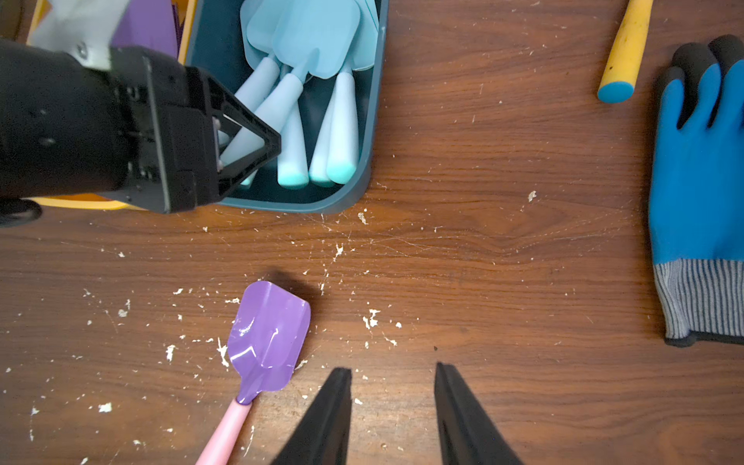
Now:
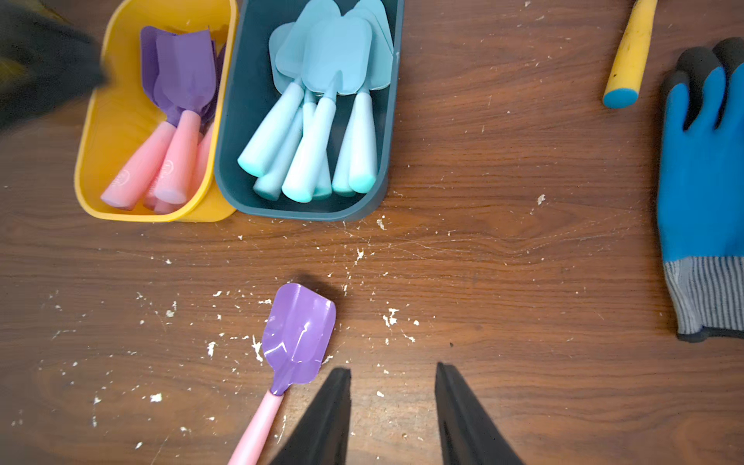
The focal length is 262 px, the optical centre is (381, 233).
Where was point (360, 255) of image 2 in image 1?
[340, 251]
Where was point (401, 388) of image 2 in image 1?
[381, 394]
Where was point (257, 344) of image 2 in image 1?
[223, 348]
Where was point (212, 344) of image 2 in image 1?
[171, 348]
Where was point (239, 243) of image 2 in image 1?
[204, 235]
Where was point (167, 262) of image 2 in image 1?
[120, 255]
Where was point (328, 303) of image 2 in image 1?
[303, 304]
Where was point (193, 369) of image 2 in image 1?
[149, 375]
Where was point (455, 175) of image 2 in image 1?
[443, 167]
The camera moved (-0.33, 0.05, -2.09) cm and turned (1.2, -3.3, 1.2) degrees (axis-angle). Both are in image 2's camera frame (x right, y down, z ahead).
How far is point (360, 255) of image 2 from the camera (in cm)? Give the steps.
Match in image 1: (340, 251)
Lens distortion: small
With the camera's turn undone = (340, 251) rotated by (-1.2, 3.3, -1.2) degrees = (356, 257)
Disparity in x = 356 - 360 = -4 px, too small to triangulate
Estimated depth ≈ 27.8 cm
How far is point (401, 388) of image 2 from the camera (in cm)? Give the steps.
Match in image 1: (381, 394)
Lens distortion: small, but non-square pixels can throw off triangulation
Estimated depth ≈ 25.0 cm
